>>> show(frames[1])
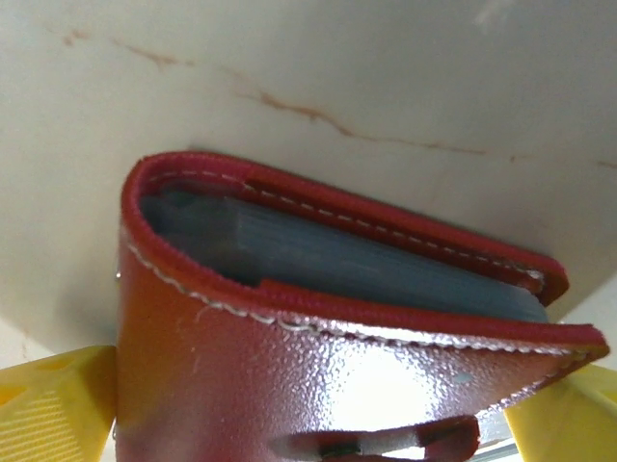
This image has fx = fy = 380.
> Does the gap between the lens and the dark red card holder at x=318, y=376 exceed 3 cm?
yes
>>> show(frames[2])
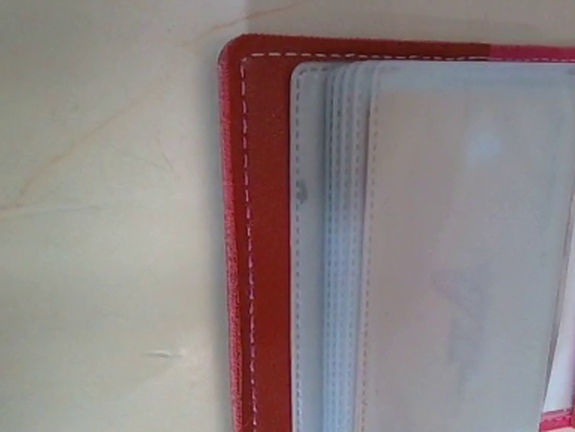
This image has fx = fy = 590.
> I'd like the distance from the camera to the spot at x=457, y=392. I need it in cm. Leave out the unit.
12.5
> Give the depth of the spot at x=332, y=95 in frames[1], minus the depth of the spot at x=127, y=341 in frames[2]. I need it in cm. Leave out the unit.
-5.7
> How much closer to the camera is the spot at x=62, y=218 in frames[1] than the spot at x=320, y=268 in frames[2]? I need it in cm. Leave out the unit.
4.3
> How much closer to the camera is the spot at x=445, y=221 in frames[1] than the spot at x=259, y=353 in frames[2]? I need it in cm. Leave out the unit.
4.8
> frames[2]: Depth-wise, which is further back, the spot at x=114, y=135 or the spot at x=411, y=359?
spot at x=411, y=359
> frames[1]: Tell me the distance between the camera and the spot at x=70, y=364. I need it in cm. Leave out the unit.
7.9
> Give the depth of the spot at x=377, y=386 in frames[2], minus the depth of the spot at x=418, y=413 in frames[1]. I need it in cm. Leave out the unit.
4.4
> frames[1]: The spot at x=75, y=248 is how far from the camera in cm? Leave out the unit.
6.9
